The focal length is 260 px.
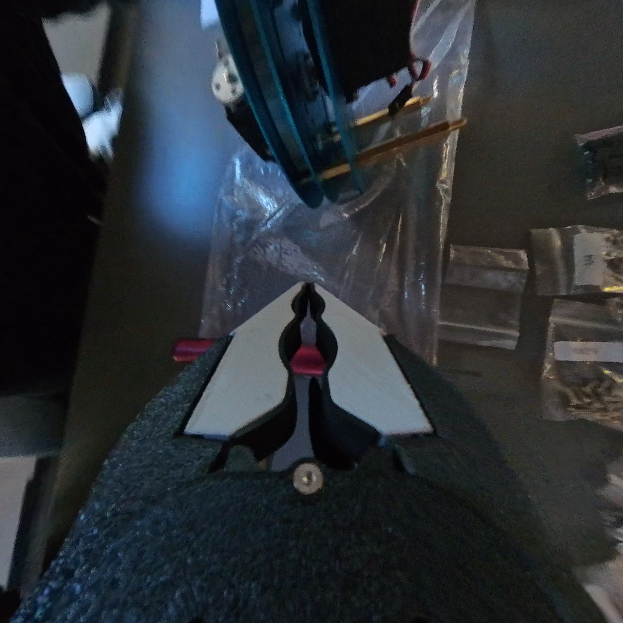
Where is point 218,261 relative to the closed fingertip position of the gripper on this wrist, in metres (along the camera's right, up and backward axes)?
(-0.073, 0.025, -0.055)

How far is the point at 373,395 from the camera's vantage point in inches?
2.87

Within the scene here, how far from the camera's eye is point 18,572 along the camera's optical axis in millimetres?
1260

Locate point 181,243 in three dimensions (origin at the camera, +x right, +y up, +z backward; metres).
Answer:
(-0.110, 0.057, -0.221)

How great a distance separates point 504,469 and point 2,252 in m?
0.376

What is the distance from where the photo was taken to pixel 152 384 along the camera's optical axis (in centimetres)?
21.4

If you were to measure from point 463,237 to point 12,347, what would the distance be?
1.329 feet

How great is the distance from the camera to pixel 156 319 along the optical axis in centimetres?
22.0

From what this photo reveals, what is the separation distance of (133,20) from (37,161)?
172 mm

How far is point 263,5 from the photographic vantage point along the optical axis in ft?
0.299

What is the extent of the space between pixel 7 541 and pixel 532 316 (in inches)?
86.99

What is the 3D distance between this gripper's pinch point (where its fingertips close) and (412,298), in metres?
0.066

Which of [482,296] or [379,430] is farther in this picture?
[482,296]

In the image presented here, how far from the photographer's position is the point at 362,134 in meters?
0.179

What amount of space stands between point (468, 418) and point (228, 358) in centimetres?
7.0

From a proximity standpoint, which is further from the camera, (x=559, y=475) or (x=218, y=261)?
(x=218, y=261)

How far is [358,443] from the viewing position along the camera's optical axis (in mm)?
69

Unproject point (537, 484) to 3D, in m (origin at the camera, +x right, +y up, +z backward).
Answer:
(0.118, -0.090, -0.136)

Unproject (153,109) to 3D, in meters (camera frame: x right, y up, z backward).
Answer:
(-0.148, 0.189, -0.244)

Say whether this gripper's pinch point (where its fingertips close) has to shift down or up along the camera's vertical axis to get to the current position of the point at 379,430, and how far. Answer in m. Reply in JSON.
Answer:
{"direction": "down", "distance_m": 0.044}

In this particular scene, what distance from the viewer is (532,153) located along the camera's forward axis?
0.154m

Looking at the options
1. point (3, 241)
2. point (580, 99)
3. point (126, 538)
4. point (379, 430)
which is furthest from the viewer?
point (3, 241)

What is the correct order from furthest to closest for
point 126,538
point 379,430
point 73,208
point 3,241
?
point 73,208 > point 3,241 > point 379,430 > point 126,538

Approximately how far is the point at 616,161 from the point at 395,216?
114 millimetres

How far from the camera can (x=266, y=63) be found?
9.8 cm

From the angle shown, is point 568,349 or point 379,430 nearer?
point 379,430

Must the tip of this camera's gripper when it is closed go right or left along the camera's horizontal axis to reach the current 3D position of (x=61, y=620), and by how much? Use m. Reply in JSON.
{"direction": "left", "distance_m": 0.034}
